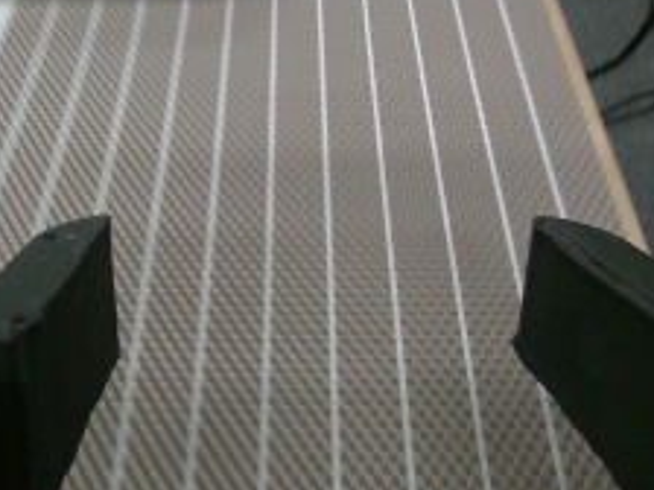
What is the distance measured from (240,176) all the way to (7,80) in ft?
0.235

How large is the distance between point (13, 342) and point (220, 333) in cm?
6.7

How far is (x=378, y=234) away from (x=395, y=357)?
2.8 cm

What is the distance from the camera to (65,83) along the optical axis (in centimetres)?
16.0

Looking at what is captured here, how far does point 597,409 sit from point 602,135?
0.097m

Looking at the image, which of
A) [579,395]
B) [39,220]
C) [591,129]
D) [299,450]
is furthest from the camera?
[591,129]

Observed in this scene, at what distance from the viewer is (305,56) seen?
0.169 meters

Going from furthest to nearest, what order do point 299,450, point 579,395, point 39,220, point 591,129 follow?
point 591,129 → point 39,220 → point 299,450 → point 579,395

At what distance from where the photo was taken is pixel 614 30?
3.920 ft

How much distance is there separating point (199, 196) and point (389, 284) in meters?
0.047

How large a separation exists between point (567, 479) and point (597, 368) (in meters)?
0.045

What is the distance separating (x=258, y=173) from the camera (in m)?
0.148

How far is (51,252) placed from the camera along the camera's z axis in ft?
0.255

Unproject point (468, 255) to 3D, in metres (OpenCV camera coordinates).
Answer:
(0.030, 0.002, 0.140)

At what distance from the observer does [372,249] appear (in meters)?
0.139

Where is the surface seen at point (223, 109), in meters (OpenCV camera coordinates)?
(-0.026, -0.034, 0.158)

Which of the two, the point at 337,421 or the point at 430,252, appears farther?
the point at 430,252

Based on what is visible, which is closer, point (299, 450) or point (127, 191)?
point (299, 450)

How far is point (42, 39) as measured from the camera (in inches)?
6.62

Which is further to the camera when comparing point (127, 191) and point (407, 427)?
point (127, 191)

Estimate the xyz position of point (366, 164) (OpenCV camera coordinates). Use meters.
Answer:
(0.009, -0.019, 0.151)

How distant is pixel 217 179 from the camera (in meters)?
0.146

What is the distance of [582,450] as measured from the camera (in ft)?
0.391
